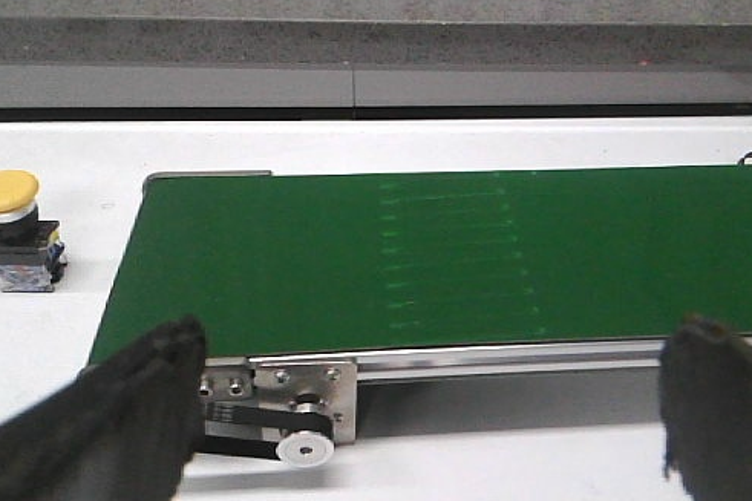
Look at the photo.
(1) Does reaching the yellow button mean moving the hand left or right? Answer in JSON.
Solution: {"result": "left"}
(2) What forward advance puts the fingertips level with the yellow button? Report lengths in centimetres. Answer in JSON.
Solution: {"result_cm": 33.3}
